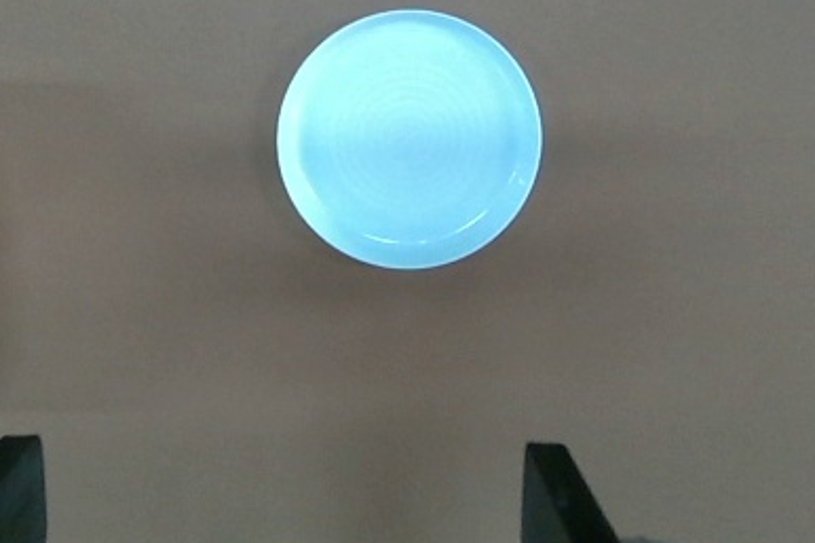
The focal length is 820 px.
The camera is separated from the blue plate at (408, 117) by 58.1 cm.
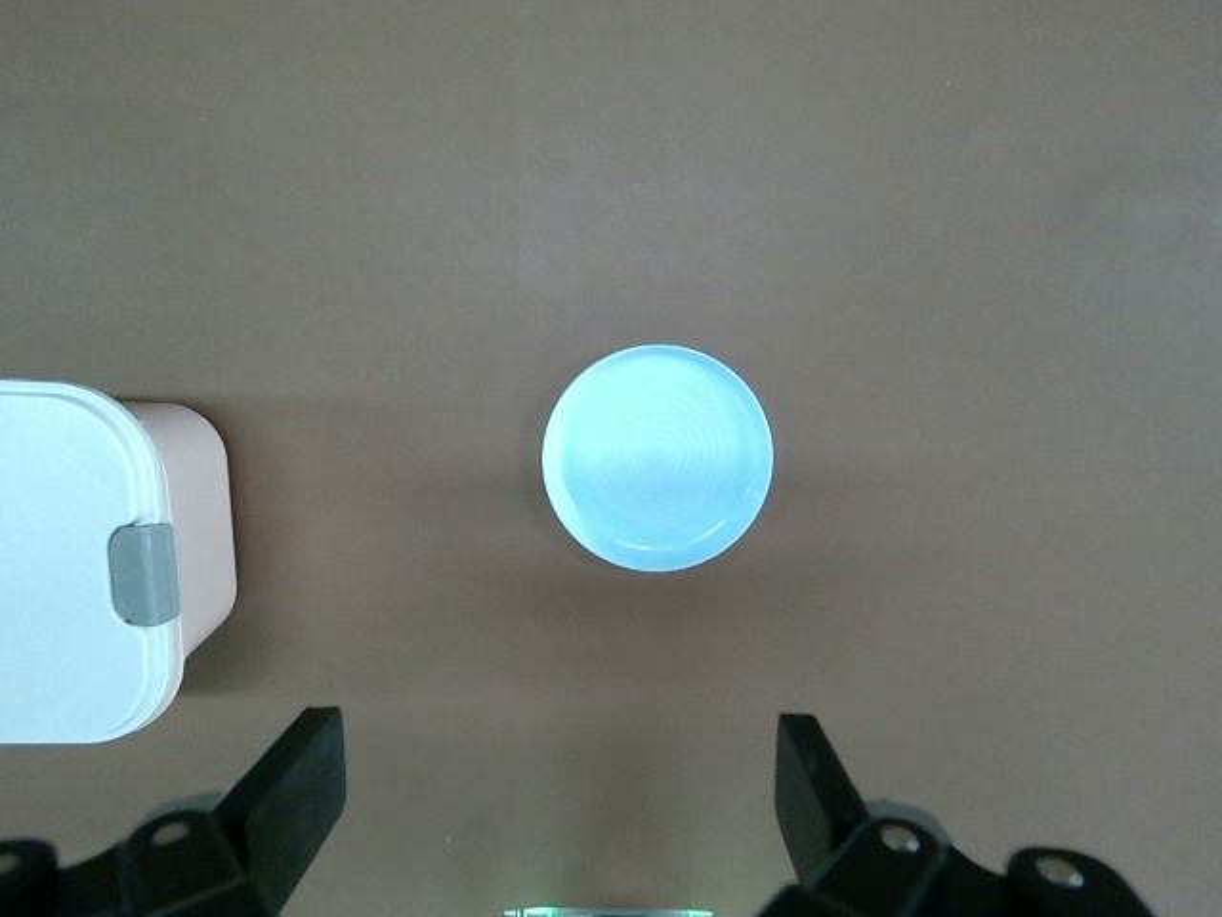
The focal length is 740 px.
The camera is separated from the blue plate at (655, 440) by 60.3 cm.
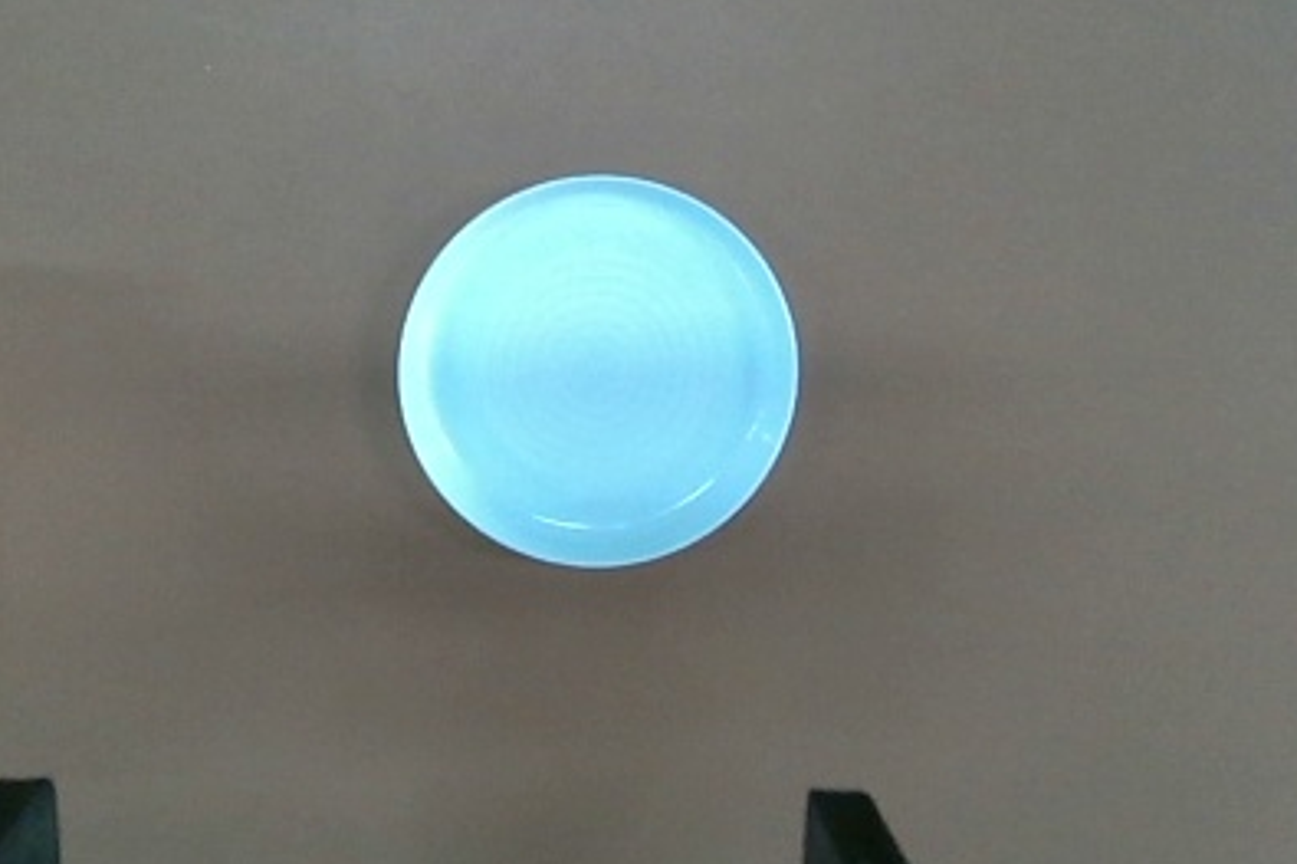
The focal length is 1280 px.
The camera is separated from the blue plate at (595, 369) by 60.0 cm.
